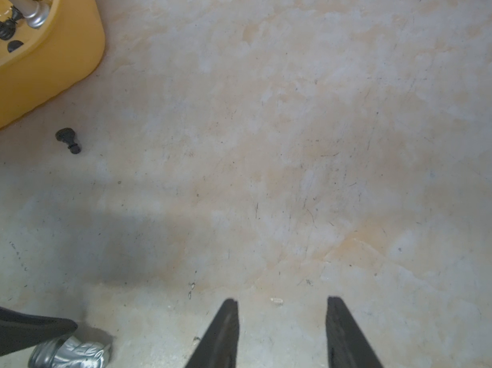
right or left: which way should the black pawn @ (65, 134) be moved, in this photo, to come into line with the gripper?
right
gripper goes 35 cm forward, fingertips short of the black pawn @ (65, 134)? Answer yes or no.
no
